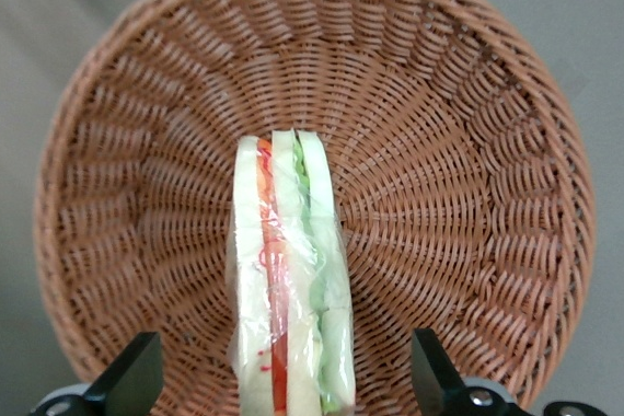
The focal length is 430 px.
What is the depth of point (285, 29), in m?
0.25
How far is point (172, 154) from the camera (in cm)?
26.7
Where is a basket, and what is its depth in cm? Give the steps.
Position in the image: (487, 96)
Opposite edges: (37, 189), (591, 189)
Span in pixels = 591 - 37 = 554 px
Actual span ≈ 29.2 cm
Depth = focal length · actual span / span in pixels = 430 · 29.2 / 554 = 22.7 cm
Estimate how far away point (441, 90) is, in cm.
25.1
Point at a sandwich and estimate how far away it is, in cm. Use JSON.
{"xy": [288, 289], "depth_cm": 17.9}
